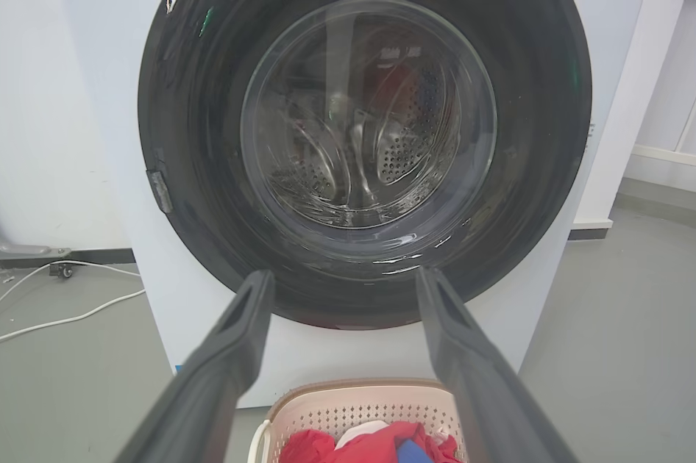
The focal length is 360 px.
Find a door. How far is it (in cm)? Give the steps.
Location: (188, 147)
Endpoints: (146, 164), (574, 164)
Size in the image = 574 − 146 = 428 px
Real size ≈ 48.0 cm
Depth = focal length × real size / size in the image = 360 × 48.0 / 428 = 40.4 cm
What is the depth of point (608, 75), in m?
0.420
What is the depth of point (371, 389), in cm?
54.8
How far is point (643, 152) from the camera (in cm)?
166.2
